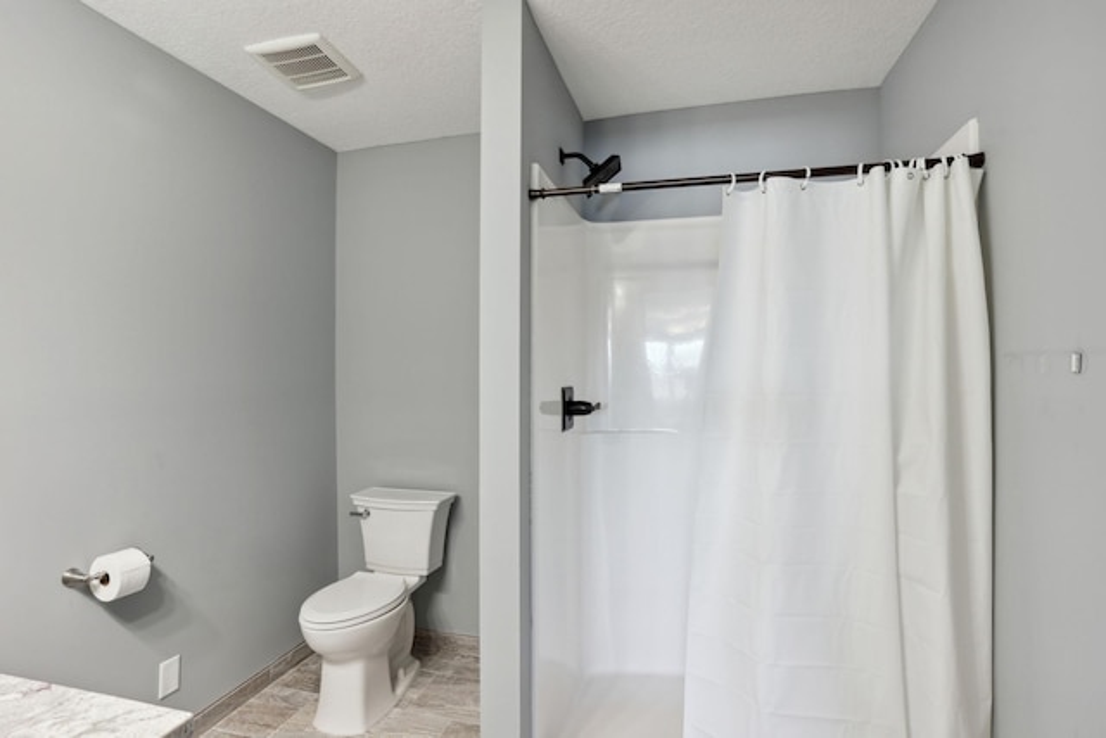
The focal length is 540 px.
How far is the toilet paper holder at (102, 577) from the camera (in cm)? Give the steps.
Opposite edges: (65, 585), (150, 554)
True size ≈ 27.6 cm
Size in pixels = √((150 − 65)² + (585 − 554)²) = 90 px
Distance from the camera = focal length × true size ÷ size in pixels = 540 × 27.6 ÷ 90 = 165.6 cm
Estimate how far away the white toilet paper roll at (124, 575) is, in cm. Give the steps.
Opposite edges: (88, 575), (151, 575)
True size ≈ 19.4 cm
Size in pixels = 151 − 88 = 63 px
Distance from the camera = focal length × true size ÷ size in pixels = 540 × 19.4 ÷ 63 = 166.3 cm
